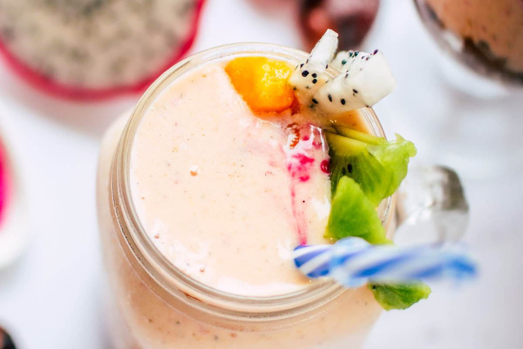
Operator: distance from camera to the glass jar rim seen at (159, 260)?
A: 6.5 cm
B: 23.6 cm
C: 12.4 cm
Robot: B: 23.6 cm
Operator: Can you see whether the kiwi slice seen at (368, 162) or the blue striped straw seen at (381, 262) is farther from the camera?
A: the kiwi slice
B: the blue striped straw
Robot: A: the kiwi slice
Operator: How far is pixel (290, 76) from where the picture was taken?
A: 109.8 cm
B: 52.8 cm
C: 25.4 cm
D: 12.2 cm
Robot: C: 25.4 cm
Operator: Tell me whether pixel (212, 8) is closer to the camera than pixel (328, 158).
A: No
B: Yes
Robot: A: No
Operator: How far from the camera would you say the mango chunk is?
A: 13.3 cm
B: 6.9 cm
C: 25.4 cm
Robot: C: 25.4 cm
Operator: What's the 3D distance the blue striped straw seen at (381, 262) to the kiwi slice seen at (368, 162)?
A: 3.4 cm
B: 2.4 cm
C: 6.8 cm
D: 4.8 cm
Robot: D: 4.8 cm
Operator: Work out how far the mango chunk seen at (262, 83) is from the glass jar rim seen at (159, 260).
A: 3.0 cm
B: 5.8 cm
Robot: B: 5.8 cm
